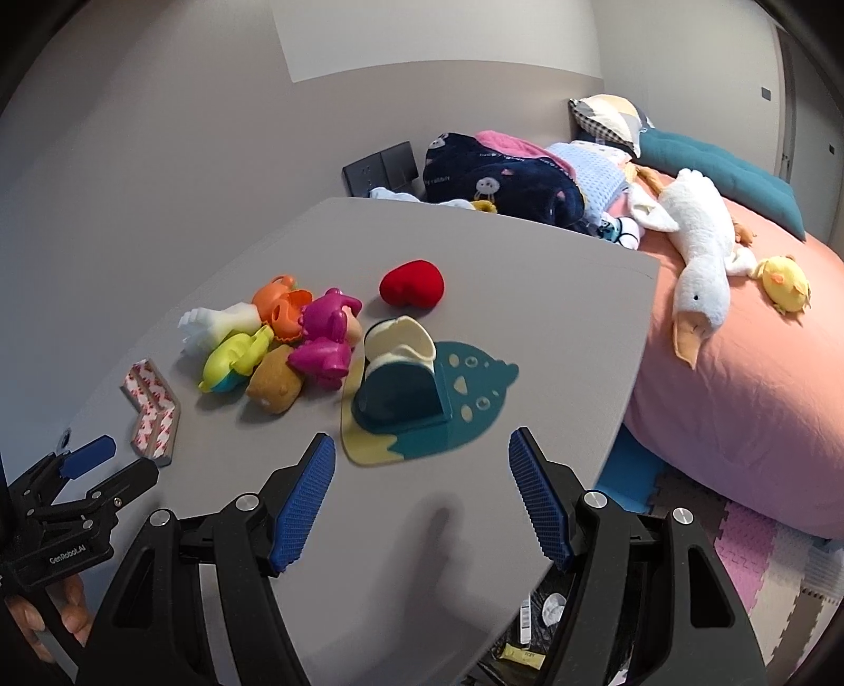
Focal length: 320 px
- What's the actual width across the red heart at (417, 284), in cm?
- 4.7 centimeters
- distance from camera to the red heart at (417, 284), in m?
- 0.225 meters
